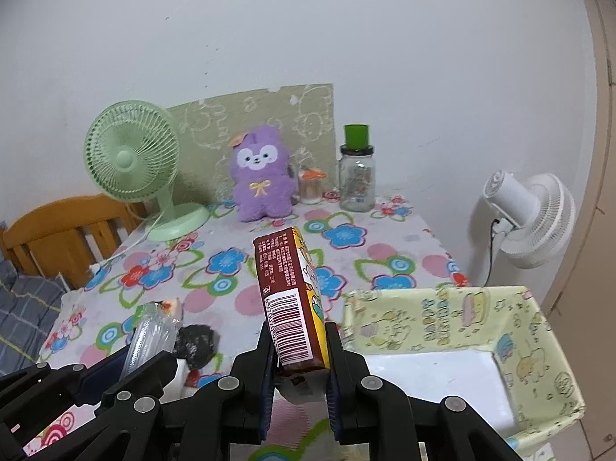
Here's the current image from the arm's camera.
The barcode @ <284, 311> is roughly 1.3 centimeters across.
